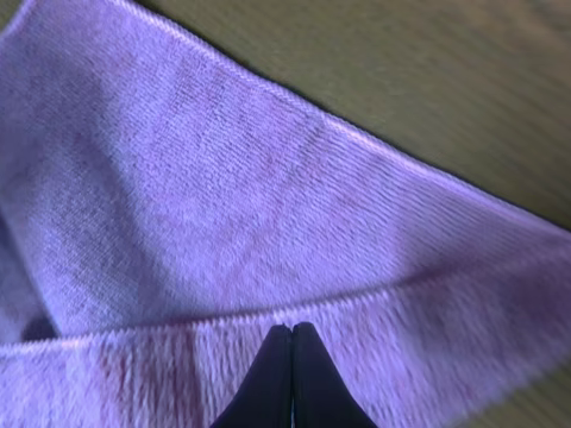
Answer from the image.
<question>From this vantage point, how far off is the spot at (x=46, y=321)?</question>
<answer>186 millimetres</answer>
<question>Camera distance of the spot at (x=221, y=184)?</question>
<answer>164 millimetres</answer>
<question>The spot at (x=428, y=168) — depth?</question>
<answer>143 millimetres</answer>
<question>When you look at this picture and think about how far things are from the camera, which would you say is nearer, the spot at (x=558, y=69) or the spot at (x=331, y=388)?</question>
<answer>the spot at (x=331, y=388)</answer>
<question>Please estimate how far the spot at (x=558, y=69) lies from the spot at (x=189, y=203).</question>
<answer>149 millimetres</answer>
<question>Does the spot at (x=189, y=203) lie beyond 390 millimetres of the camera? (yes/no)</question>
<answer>no</answer>
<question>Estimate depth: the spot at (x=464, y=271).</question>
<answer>141 millimetres</answer>
